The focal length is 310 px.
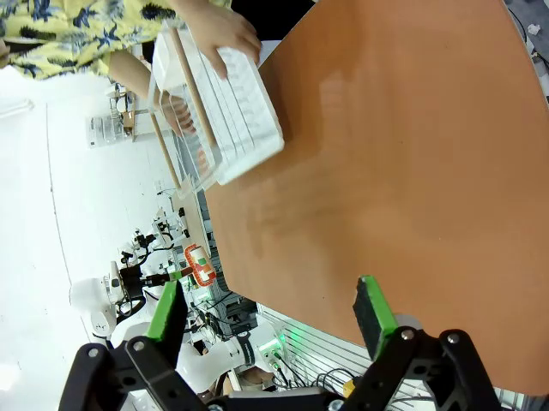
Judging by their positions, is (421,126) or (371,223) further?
(371,223)

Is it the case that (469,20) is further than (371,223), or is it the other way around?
(371,223)

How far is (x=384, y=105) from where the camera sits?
0.376m

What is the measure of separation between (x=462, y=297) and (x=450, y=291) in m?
0.019

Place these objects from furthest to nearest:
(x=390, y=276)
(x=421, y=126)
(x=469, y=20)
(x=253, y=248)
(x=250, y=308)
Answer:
(x=250, y=308)
(x=253, y=248)
(x=390, y=276)
(x=421, y=126)
(x=469, y=20)

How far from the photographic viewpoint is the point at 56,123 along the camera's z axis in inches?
165.96

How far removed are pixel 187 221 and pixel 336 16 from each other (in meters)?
2.440

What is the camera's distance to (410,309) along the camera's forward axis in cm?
40.4

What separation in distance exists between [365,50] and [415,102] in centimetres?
10.9

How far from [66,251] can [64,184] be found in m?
1.087

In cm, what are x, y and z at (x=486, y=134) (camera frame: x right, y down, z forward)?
(21.8, -7.9, 26.1)

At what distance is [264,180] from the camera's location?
736 mm

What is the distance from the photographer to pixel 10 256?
142.96 inches

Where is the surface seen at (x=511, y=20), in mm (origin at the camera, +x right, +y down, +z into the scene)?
(229, -185, 193)

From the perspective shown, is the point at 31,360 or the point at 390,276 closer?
the point at 390,276

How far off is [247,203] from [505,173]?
26.90 inches

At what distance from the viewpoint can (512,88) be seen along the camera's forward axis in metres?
0.220

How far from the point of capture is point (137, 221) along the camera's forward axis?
4823mm

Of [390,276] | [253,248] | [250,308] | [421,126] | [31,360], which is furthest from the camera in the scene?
[31,360]

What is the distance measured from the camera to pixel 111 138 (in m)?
4.618

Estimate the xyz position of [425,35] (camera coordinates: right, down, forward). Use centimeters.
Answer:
(17.4, -20.5, 29.0)

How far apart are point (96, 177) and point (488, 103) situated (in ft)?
17.553

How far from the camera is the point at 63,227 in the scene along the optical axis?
4.171 m
